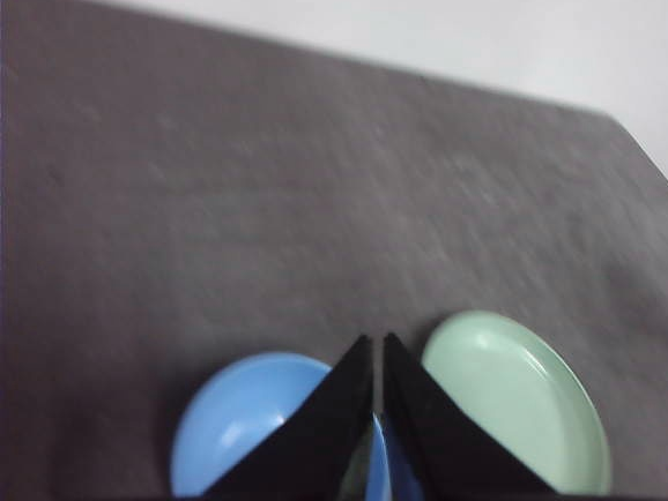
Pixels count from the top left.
How do I reposition the tool tip sideways and up or down so it's aimed at the blue bowl at (236, 433)? (in inches)
3.9 inches to the left and 7.5 inches down
how far in front of the tool tip is the blue bowl at (236, 433), along the approach
(in inches)
7.2 inches
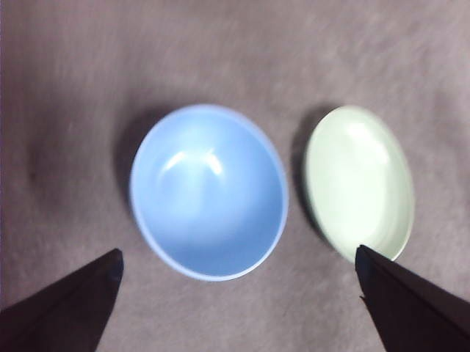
how far in front of the tool tip is the bowl at (209, 191), along the approach
(in inches)
7.3 inches
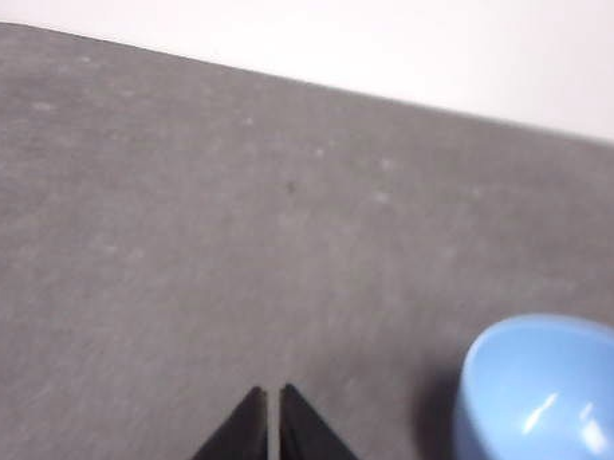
how far in front of the tool tip is the blue bowl at (581, 445), along the approach
(in inches)
5.6 inches
